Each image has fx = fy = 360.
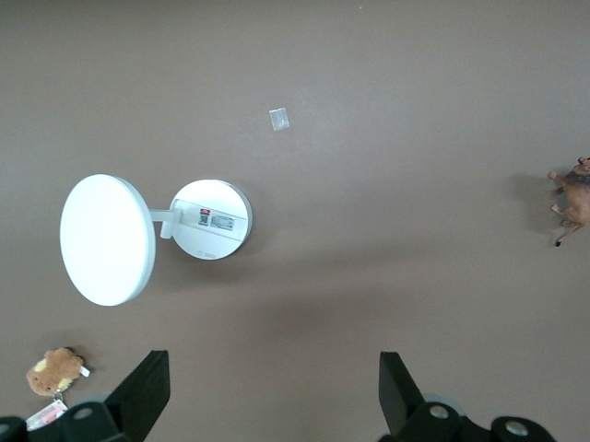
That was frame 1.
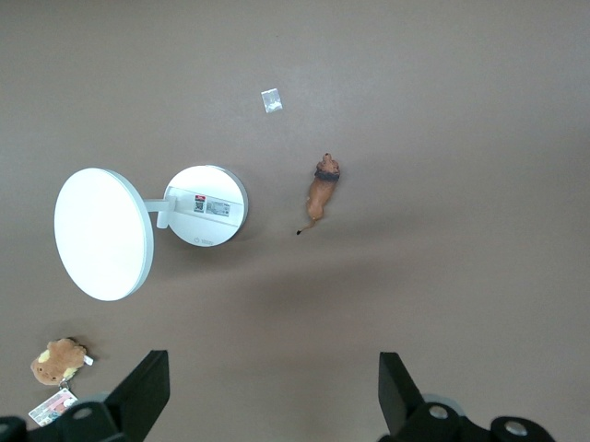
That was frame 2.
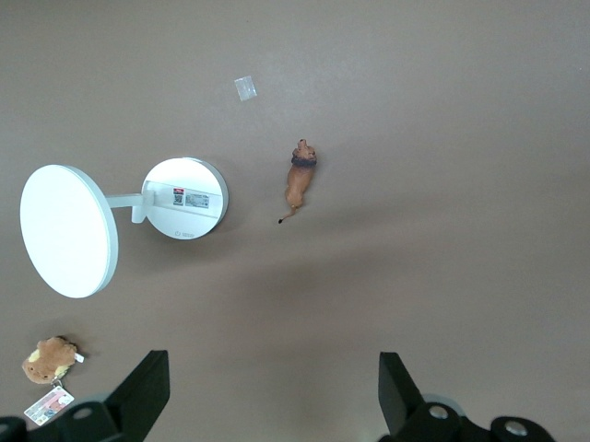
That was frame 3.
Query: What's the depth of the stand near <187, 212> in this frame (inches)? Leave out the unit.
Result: 20.1
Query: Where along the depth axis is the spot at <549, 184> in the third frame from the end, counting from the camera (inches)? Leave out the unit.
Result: 20.6
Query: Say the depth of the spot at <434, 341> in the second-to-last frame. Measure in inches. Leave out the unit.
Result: 22.7
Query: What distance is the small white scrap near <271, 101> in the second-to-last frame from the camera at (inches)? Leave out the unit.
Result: 20.1
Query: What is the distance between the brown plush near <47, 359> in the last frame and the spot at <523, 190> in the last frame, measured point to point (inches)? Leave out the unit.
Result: 30.7
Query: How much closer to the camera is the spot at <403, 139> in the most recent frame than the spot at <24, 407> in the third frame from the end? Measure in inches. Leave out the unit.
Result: 3.4
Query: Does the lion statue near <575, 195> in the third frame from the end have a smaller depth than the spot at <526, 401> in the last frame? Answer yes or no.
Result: yes
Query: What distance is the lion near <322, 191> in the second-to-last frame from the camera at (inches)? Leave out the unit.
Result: 19.4
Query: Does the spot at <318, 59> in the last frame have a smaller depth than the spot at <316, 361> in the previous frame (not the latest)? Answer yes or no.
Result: yes
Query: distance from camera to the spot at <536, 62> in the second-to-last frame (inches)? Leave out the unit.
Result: 19.5
